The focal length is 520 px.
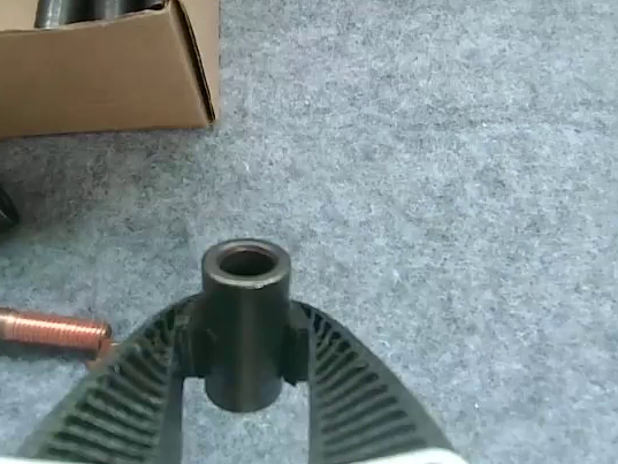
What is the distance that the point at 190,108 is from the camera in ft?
0.574

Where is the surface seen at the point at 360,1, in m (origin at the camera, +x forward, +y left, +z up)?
(0.212, -0.021, 0.095)

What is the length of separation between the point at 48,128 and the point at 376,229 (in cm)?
11.8

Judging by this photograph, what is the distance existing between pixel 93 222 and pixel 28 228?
0.075 ft

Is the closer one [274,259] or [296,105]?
[274,259]

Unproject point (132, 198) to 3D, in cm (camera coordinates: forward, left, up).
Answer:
(18.8, 6.4, 1.2)

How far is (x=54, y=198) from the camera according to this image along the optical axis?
0.189 metres

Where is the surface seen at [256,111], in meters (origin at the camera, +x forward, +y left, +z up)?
(0.196, 0.020, 0.046)

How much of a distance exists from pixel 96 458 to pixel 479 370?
0.122 metres

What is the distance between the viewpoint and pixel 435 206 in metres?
0.183

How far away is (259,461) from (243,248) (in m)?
0.080

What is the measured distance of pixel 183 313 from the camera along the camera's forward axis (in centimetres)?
11.1

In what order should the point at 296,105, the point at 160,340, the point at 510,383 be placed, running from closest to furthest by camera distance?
the point at 160,340, the point at 510,383, the point at 296,105

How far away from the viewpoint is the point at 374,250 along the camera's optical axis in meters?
0.179

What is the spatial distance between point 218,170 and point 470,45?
0.361ft

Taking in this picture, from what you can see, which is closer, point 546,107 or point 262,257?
point 262,257

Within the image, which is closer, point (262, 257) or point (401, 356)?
point (262, 257)

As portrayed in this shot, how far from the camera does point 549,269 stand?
0.175 m

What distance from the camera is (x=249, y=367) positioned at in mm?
110

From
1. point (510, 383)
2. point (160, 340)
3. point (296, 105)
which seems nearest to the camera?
point (160, 340)

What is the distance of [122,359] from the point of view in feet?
0.321

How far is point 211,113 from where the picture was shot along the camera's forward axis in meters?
0.186

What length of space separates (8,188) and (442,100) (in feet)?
0.529
